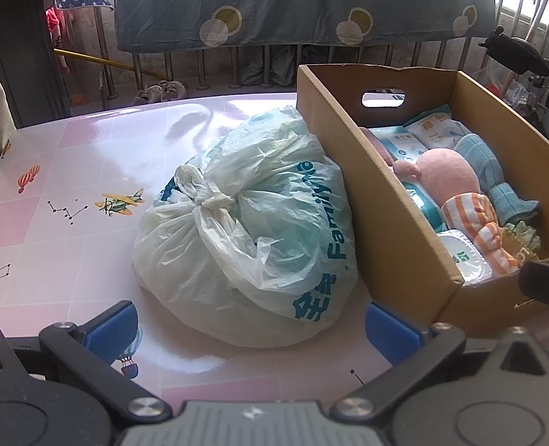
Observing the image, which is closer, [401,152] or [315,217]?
[315,217]

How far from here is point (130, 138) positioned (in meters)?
0.533

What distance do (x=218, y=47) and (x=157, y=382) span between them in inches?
56.22

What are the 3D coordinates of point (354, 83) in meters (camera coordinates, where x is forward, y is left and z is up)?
(0.500, -0.123, 0.211)

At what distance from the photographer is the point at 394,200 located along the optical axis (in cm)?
27.1

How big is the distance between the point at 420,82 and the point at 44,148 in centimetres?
65.5

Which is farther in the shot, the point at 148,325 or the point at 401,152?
the point at 401,152

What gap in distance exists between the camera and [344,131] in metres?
0.348

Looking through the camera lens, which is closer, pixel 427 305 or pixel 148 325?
pixel 427 305

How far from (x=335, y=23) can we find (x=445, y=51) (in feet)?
2.078

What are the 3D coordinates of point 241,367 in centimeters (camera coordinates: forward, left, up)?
(28.5, 2.7, -12.3)

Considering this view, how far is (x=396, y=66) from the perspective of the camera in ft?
5.132

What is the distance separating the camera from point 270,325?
0.941 feet

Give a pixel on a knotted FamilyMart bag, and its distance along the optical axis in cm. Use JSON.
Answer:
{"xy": [248, 226], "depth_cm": 31.3}

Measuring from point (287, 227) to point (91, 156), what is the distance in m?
0.378

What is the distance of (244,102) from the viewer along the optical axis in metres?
0.606

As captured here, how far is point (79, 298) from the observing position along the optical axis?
1.097ft

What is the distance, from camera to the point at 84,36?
128.4cm
